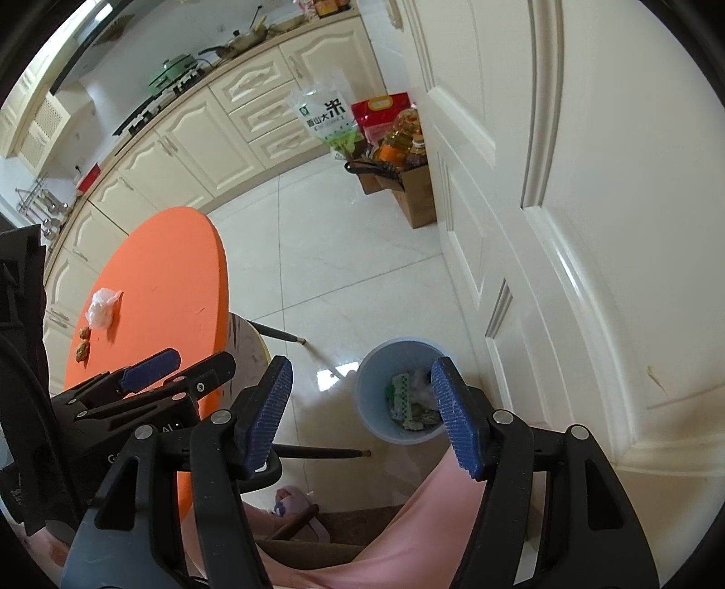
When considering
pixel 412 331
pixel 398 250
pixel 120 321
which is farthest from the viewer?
pixel 398 250

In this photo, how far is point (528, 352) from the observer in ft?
1.066

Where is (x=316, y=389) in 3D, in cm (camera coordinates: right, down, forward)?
(-15.4, 34.0, 92.6)

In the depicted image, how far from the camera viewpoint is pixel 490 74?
173 millimetres

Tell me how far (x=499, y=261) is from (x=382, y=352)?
362 mm

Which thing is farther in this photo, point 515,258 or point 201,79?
point 201,79

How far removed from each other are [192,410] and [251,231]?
4.781 ft

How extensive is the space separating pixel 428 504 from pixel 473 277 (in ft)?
1.650

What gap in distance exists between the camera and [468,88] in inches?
9.54

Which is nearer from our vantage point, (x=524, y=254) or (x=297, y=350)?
(x=524, y=254)

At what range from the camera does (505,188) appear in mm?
255

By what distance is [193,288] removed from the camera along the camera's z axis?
26.7cm

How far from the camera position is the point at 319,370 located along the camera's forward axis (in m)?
0.956

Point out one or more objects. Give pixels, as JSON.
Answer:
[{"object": "bag", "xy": [103, 308]}]

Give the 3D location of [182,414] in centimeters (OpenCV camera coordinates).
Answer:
(-8.6, 5.9, 10.6)

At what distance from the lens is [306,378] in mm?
957

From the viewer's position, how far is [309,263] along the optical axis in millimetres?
1190

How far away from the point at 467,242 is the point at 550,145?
0.433m
